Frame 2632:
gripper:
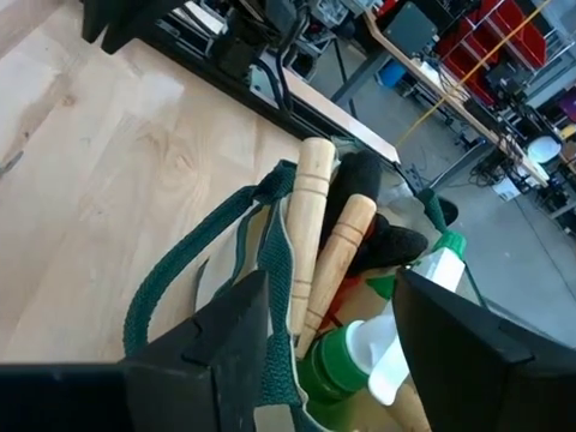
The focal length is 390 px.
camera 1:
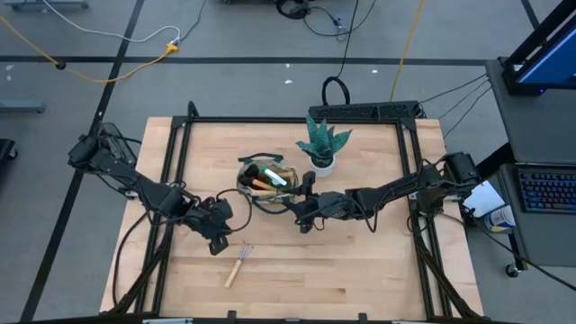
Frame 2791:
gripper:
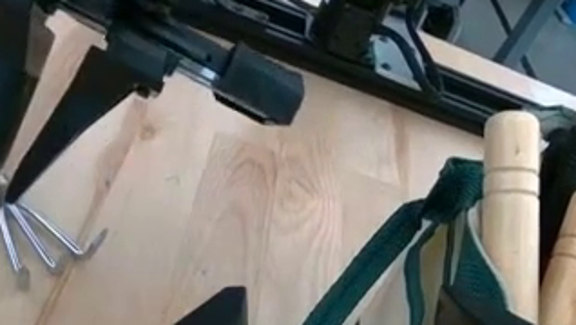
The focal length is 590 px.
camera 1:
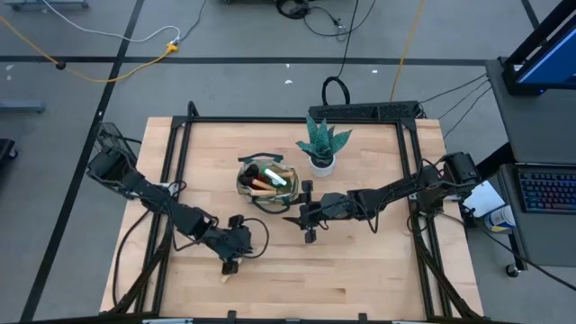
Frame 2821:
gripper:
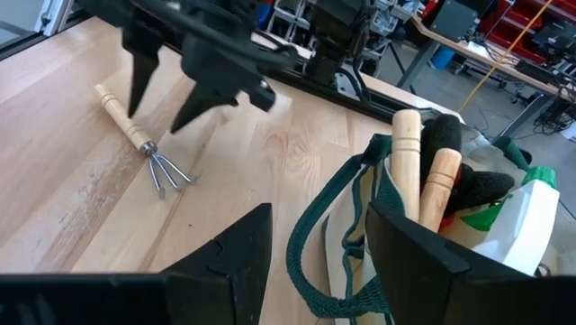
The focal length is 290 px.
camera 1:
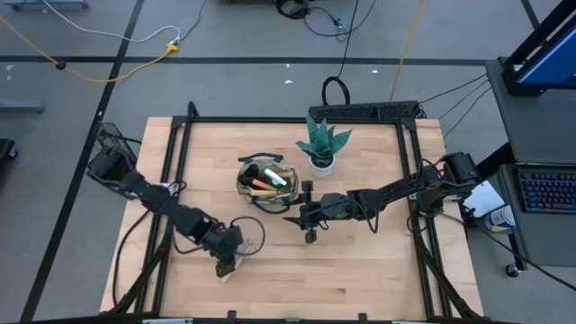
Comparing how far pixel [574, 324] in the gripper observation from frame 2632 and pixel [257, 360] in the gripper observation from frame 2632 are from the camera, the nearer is pixel [257, 360] in the gripper observation from frame 2632.
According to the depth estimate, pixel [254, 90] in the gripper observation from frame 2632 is 490mm from the camera.
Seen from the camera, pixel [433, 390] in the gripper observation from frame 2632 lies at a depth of 81mm.
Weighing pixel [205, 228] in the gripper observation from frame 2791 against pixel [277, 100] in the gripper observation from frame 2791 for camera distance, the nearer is pixel [277, 100] in the gripper observation from frame 2791.
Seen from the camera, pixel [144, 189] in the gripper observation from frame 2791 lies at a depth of 335mm.
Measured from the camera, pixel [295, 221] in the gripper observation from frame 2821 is 300mm away.
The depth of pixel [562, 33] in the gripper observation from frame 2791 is 3844mm.
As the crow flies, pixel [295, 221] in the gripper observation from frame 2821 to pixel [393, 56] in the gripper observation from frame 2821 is 3293mm.
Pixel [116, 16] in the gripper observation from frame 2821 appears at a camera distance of 208mm.
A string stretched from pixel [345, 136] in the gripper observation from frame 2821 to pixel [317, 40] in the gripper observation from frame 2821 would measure 161mm.
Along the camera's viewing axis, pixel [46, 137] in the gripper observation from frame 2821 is 265mm out.
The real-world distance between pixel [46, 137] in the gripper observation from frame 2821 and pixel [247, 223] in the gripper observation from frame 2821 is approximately 280mm.
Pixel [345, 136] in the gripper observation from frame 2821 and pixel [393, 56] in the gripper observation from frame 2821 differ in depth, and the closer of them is pixel [345, 136] in the gripper observation from frame 2821.
